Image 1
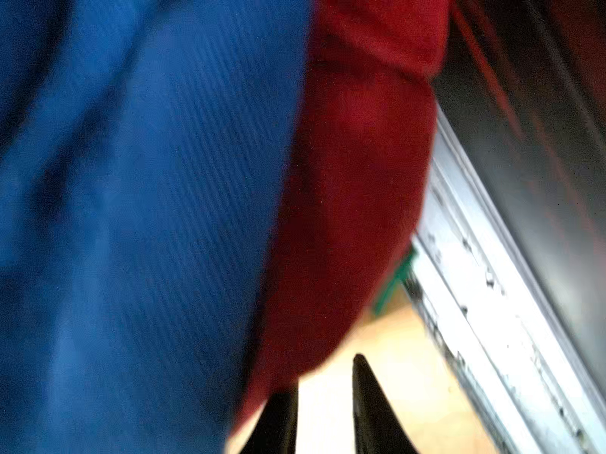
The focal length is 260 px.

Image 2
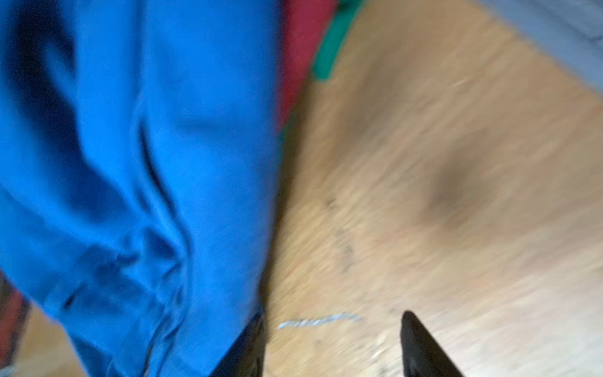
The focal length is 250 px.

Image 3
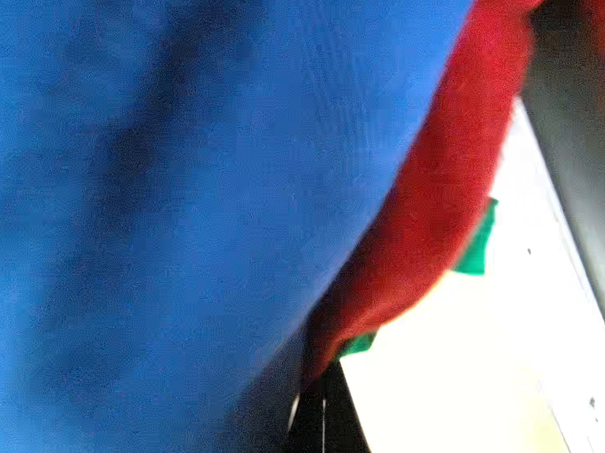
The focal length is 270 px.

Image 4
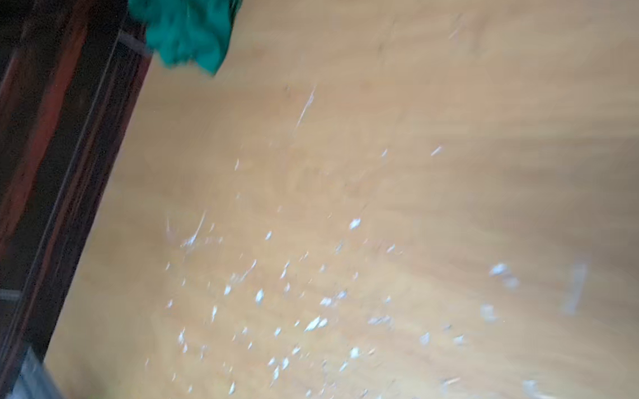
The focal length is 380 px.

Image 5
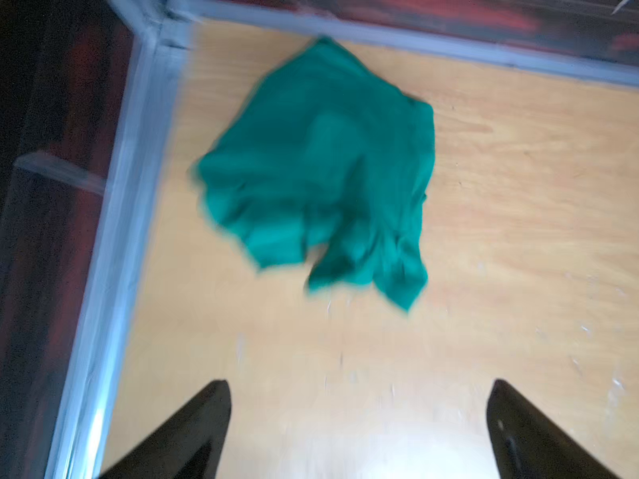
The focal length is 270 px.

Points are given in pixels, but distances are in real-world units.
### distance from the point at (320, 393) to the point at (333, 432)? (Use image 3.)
1.3 centimetres

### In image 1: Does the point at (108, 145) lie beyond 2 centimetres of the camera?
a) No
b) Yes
b) Yes

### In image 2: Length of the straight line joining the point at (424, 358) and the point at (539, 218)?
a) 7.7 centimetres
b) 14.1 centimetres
a) 7.7 centimetres

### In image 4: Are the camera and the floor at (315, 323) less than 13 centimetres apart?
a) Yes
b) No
b) No

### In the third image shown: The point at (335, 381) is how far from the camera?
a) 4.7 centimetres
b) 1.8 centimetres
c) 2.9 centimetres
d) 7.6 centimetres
d) 7.6 centimetres

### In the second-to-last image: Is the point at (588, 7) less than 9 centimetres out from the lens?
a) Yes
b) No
b) No

